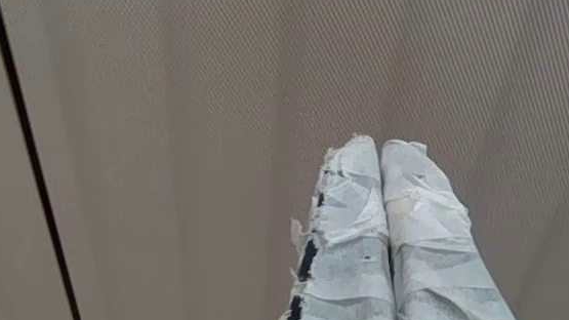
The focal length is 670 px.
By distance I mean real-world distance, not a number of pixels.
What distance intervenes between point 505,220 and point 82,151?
196 mm

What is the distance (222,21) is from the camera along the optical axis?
0.25 meters

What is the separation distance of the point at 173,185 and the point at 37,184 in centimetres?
6.4

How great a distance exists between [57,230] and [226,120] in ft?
0.37

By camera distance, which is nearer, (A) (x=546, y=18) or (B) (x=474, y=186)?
(A) (x=546, y=18)

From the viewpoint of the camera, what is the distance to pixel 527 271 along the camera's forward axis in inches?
12.95

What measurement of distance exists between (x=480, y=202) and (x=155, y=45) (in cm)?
15.8

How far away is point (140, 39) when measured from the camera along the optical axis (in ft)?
0.85

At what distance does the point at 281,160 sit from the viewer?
29.4 cm

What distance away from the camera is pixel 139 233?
330 mm

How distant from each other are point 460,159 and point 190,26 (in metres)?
0.13

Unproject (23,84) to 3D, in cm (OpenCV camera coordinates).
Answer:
(-10.5, -3.0, 27.8)

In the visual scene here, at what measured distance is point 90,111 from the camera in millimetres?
285

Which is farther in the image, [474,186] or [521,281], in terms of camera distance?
[521,281]

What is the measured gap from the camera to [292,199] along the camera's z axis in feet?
1.01

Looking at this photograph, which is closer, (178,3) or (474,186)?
(178,3)

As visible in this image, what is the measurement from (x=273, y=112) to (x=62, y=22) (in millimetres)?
87

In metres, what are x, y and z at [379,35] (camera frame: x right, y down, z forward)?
(0.037, -0.047, 0.251)

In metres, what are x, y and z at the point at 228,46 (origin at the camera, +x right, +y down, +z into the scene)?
(-0.020, -0.043, 0.259)

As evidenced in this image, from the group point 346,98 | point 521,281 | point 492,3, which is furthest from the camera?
point 521,281

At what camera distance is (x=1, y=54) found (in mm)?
270

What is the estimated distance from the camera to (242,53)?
261mm

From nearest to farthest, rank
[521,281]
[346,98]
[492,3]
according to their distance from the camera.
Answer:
[492,3]
[346,98]
[521,281]
